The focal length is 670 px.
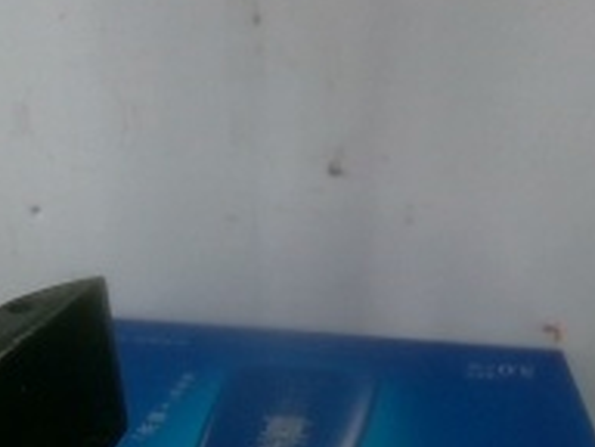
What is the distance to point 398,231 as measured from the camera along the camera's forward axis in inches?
12.79

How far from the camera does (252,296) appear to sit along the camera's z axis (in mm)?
348

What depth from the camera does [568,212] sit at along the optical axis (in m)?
0.307

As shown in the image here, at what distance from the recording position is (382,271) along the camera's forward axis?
1.087ft

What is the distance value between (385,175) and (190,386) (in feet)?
0.429

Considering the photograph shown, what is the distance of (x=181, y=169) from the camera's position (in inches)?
13.30

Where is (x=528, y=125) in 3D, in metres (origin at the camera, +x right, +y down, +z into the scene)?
(0.106, -0.045, 0.301)

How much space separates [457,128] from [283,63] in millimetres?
85

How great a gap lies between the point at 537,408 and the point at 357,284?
10.8cm

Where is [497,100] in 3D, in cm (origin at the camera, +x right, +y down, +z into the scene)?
(9.1, -5.6, 30.1)

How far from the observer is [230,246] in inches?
13.51

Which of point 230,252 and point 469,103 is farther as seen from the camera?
point 230,252

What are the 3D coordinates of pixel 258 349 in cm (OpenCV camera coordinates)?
(-1.8, 6.1, 32.7)

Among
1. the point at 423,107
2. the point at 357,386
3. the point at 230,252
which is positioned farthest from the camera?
the point at 230,252

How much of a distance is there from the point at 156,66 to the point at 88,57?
0.107 feet

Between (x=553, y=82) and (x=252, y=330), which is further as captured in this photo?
(x=252, y=330)

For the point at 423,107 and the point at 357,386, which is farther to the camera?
the point at 423,107

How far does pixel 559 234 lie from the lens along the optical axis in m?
0.310

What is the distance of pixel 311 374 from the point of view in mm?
300

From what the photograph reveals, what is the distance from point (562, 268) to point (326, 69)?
146 millimetres

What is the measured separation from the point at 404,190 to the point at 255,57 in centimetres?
9.2

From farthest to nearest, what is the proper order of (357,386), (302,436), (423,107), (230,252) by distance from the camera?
(230,252) → (423,107) → (357,386) → (302,436)

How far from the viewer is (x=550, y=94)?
0.972 feet
